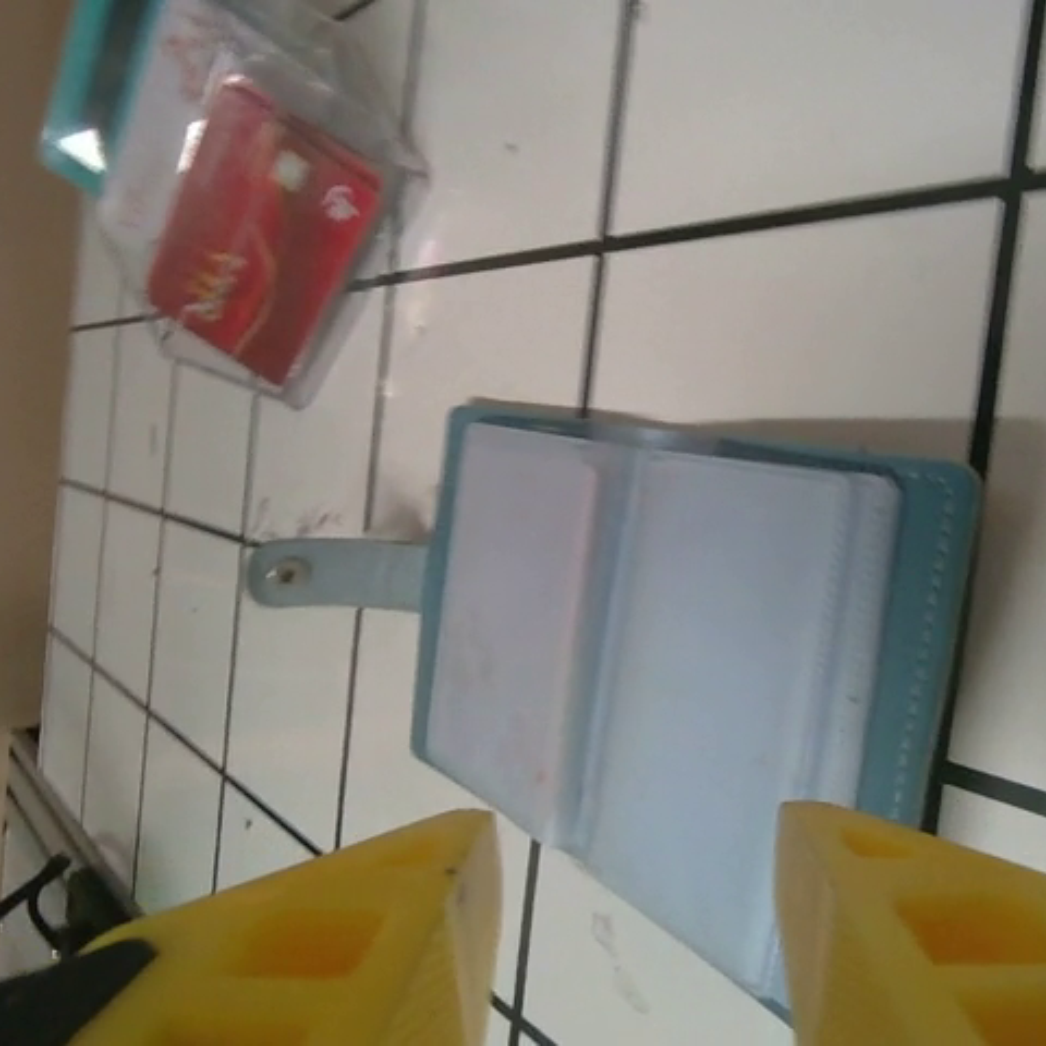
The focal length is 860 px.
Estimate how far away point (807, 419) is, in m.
0.169
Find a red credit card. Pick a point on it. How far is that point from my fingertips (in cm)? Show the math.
Where the fingertips would meet: pixel (637, 849), depth ≈ 9.3 cm
Red credit card: pixel (273, 212), depth ≈ 27.2 cm
Forward = object depth − fingertip depth = 27.2 − 9.3 = 17.9 cm
Right of the fingertips ≈ -11.2 cm
Down from the fingertips ≈ -13.6 cm
Straight-line distance = √(forward² + right² + down²) = √(17.9² + (-11.2)² + (-13.6)²) = 25.1 cm
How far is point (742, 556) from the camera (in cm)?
16.7
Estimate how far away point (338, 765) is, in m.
0.294
